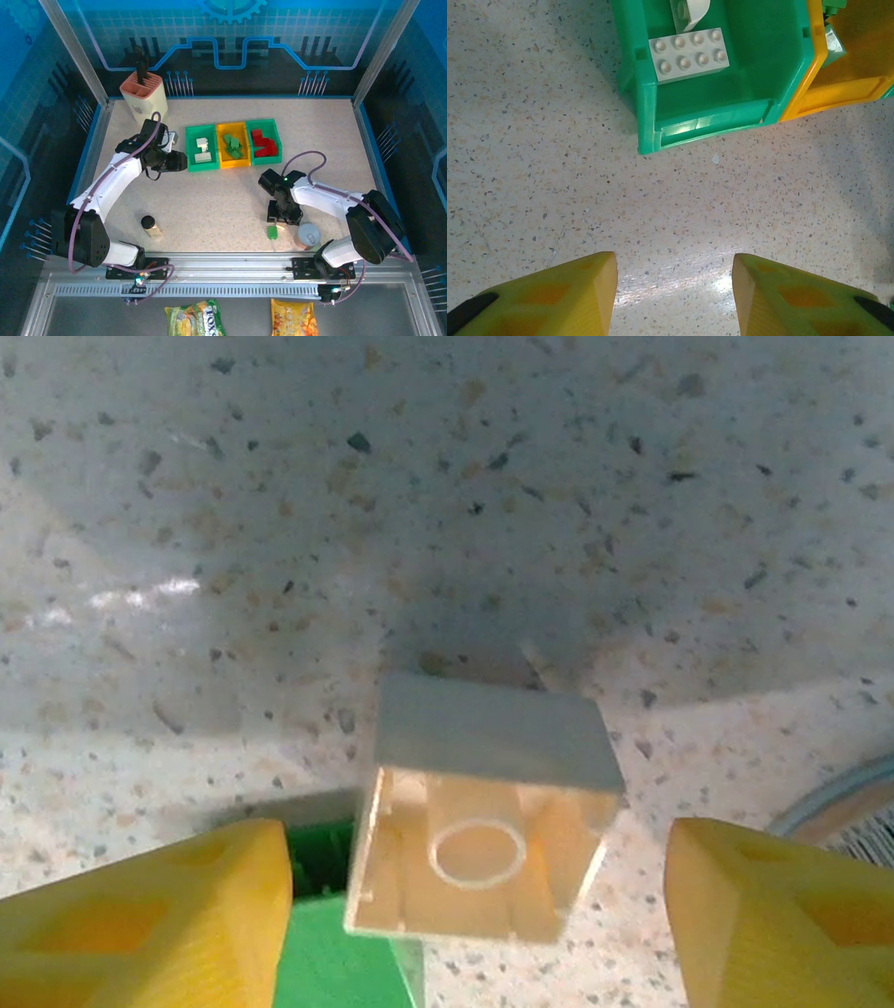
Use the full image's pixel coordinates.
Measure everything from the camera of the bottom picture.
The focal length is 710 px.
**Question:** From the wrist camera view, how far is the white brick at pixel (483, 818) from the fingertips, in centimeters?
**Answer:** 0.7 centimeters in a straight line.

